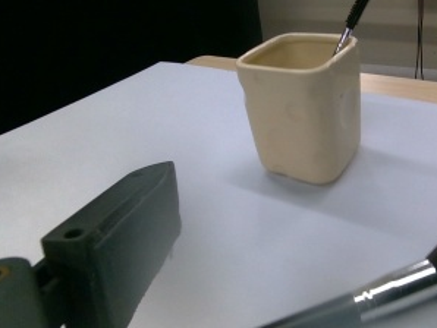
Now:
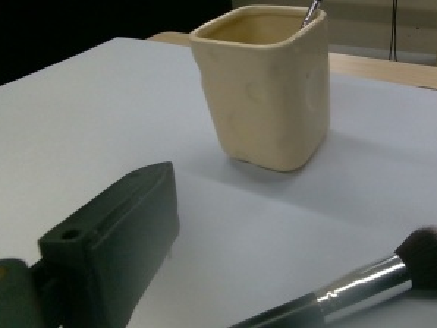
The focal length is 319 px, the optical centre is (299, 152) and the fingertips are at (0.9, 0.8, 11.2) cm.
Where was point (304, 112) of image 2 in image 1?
[338, 129]
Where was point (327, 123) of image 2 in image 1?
[358, 140]
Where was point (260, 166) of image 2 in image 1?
[296, 179]
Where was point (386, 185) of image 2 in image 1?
[415, 197]
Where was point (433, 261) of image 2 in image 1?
out of view
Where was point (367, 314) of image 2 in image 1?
[401, 316]
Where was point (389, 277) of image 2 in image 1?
[421, 281]
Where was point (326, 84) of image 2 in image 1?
[357, 103]
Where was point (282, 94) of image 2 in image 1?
[319, 113]
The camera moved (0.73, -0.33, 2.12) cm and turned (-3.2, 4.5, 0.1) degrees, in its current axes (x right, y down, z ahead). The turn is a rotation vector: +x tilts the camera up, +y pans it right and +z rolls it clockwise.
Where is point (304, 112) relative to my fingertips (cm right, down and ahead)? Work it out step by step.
In image 1: (338, 129)
Lens distortion: small
Without the rotation = (338, 129) rotated by (3.2, -4.5, -0.1) degrees = (313, 111)
Disparity in x = 313 - 304 = 9 px, too small to triangulate
Depth: about 23.0 cm
Right of the camera = (x - centre x) * depth / focal length = (304 - 299) * 23.0 / 319 = 0.4 cm
Down from the camera = (y - centre y) * depth / focal length = (112 - 152) * 23.0 / 319 = -2.9 cm
From the fingertips = (right, down, depth) - fingertips = (0.4, -2.9, 23.0) - (0.9, 0.8, 11.2) = (-0.5, -3.7, 11.8) cm
If I closed now, would that point be between the fingertips? no
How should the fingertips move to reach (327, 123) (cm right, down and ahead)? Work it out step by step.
In image 1: (358, 140)
Lens distortion: small
Without the rotation = (358, 140) rotated by (3.2, -4.5, -0.1) degrees = (333, 122)
Disparity in x = 333 - 327 = 6 px, too small to triangulate
Depth: about 28.0 cm
Right of the camera = (x - centre x) * depth / focal length = (327 - 299) * 28.0 / 319 = 2.5 cm
Down from the camera = (y - centre y) * depth / focal length = (123 - 152) * 28.0 / 319 = -2.5 cm
From the fingertips = (right, down, depth) - fingertips = (2.5, -2.5, 28.0) - (0.9, 0.8, 11.2) = (1.6, -3.3, 16.8) cm
If I closed now, would that point be between the fingertips? no
